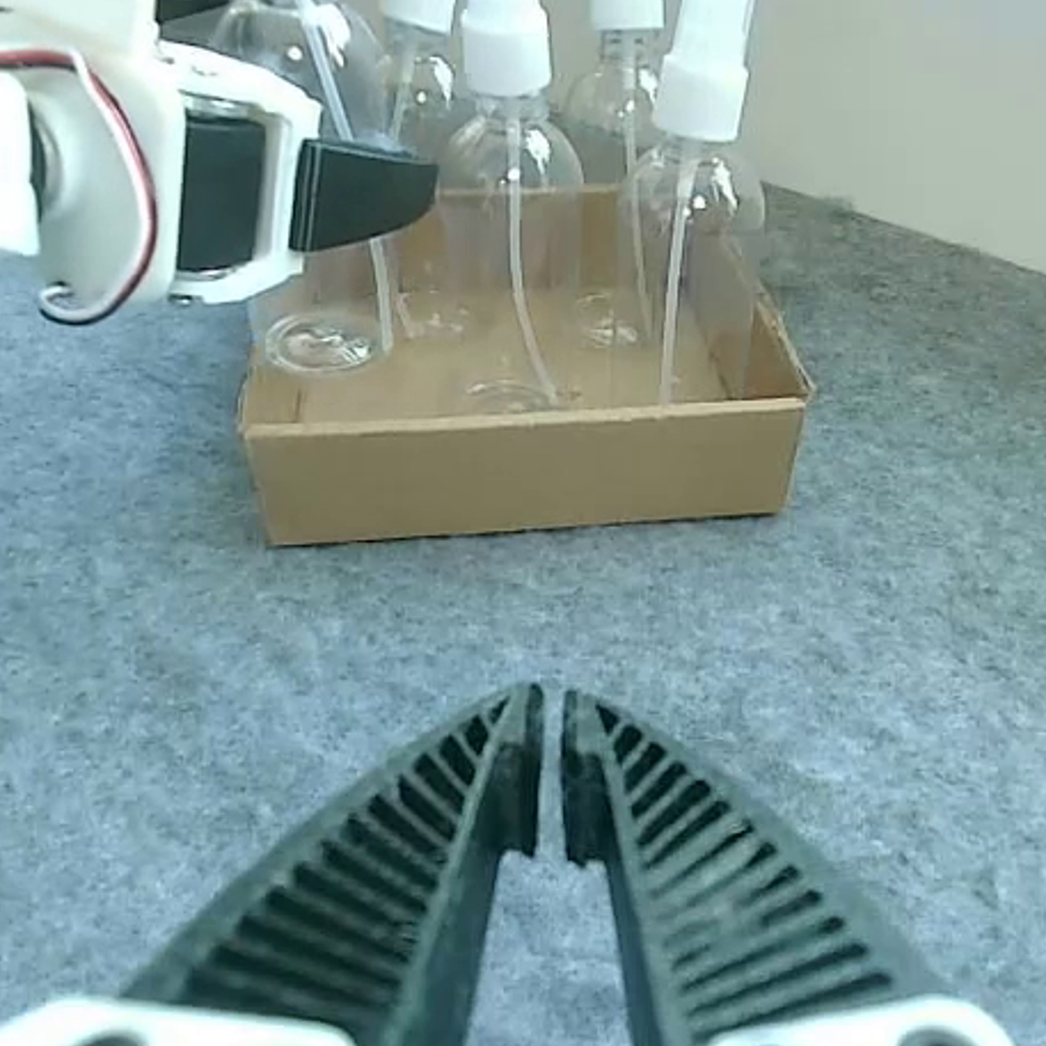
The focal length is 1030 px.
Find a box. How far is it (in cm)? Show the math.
Pixel: (353, 465)
Opposite edges: (253, 472), (807, 400)
Span in pixels = √((807 - 253)² + (472 - 400)²) = 559 px
Actual span ≈ 14.9 cm
Distance from the camera = focal length · actual span / span in pixels = 1030 · 14.9 / 559 = 27.5 cm
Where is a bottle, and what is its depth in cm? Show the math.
Pixel: (690, 262)
Opposite edges: (628, 181), (761, 186)
Span in pixels = √((761 - 628)² + (186 - 181)²) = 133 px
Actual span ≈ 3.6 cm
Distance from the camera = focal length · actual span / span in pixels = 1030 · 3.6 / 133 = 27.9 cm
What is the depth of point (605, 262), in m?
0.365
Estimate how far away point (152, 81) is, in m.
0.187
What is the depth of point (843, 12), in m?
0.444
